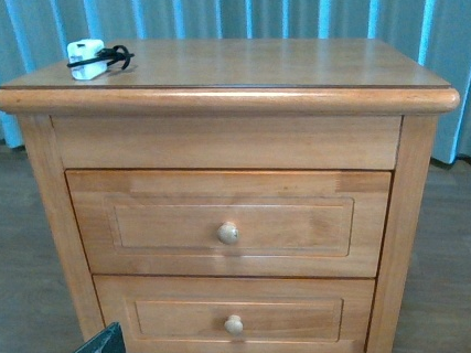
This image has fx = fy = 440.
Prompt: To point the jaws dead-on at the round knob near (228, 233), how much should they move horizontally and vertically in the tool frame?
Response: left: 0.048 meters / down: 0.189 meters

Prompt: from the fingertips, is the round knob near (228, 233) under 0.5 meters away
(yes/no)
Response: yes

